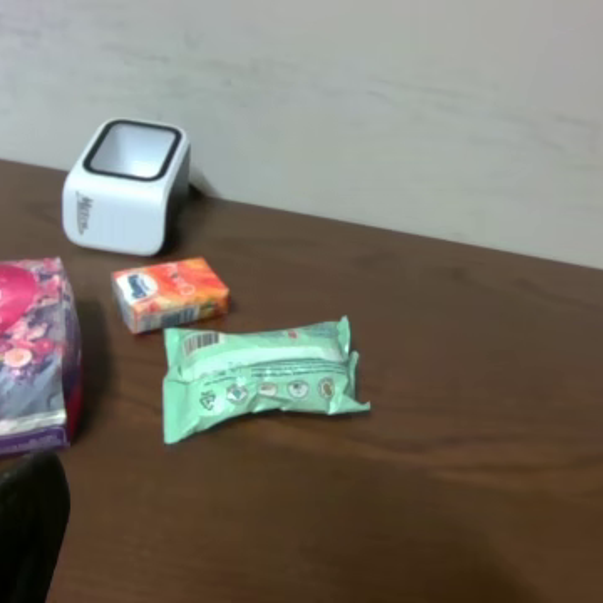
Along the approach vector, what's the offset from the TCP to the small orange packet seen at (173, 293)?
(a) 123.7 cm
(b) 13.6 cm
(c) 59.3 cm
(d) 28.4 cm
d

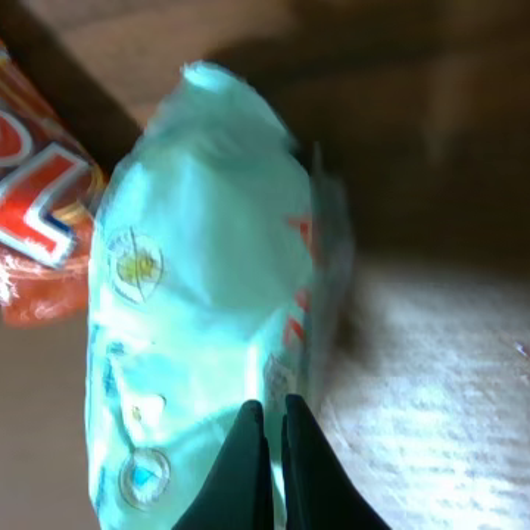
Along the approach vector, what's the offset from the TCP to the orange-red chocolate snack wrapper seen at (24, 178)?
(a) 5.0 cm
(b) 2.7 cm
a

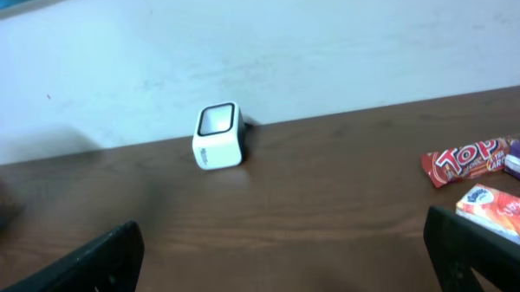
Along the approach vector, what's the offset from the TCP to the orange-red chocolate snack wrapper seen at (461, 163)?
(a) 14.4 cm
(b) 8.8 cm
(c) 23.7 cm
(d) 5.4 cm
c

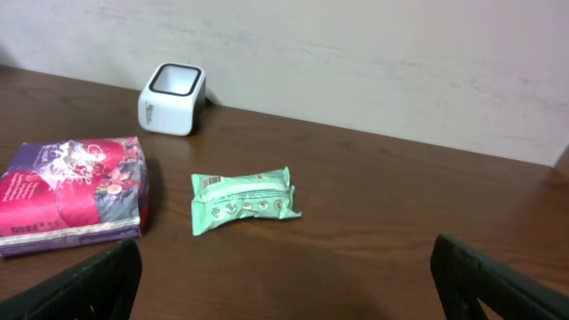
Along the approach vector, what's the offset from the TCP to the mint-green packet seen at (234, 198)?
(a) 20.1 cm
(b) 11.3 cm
a

